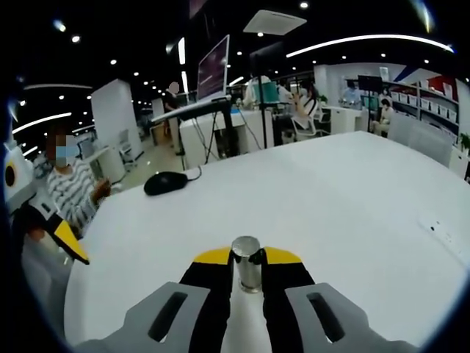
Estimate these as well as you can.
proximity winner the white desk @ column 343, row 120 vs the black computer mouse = the black computer mouse
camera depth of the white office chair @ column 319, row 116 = 3.012 meters
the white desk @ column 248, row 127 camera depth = 1.681 meters
